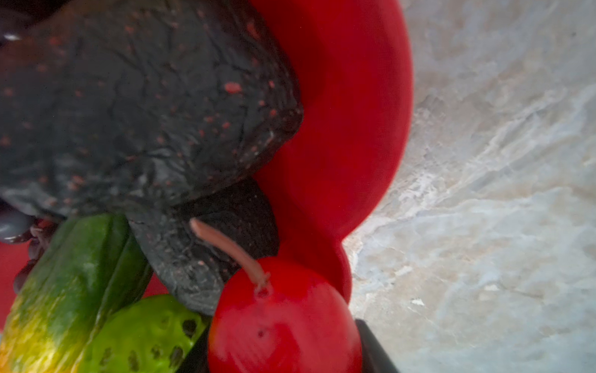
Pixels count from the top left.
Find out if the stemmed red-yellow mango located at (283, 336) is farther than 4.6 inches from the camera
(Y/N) N.
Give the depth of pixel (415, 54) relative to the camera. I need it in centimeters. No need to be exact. Close to 10 centimeters.
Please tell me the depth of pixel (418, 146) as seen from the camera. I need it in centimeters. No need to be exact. Depth: 12 centimeters.
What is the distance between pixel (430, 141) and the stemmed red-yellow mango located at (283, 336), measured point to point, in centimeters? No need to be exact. Looks like 10 centimeters.
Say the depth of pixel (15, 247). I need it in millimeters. That's 146 millimeters.
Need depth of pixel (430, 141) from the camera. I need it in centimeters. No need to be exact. Somewhere near 12 centimeters.
